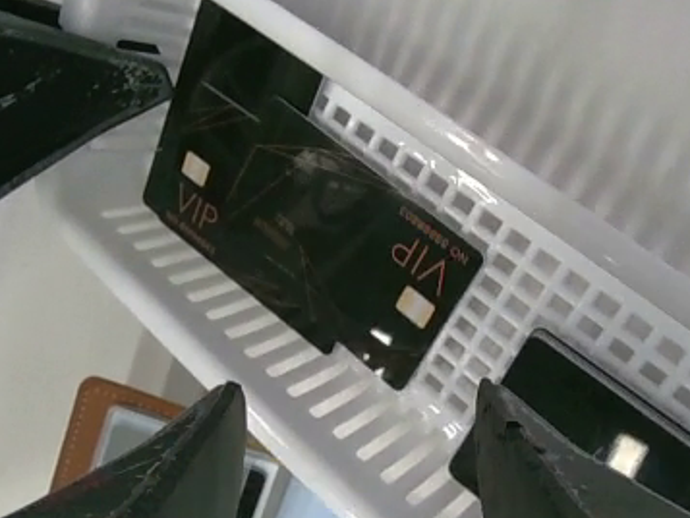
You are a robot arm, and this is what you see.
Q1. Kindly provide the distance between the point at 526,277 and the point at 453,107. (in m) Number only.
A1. 0.057

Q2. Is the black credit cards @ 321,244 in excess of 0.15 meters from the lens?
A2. yes

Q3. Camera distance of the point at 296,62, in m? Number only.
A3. 0.234

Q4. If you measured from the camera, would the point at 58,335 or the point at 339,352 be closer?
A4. point at 339,352

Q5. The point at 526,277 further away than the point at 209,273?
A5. no

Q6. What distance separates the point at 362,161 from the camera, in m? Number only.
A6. 0.226

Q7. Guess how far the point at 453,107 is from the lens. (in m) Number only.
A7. 0.227

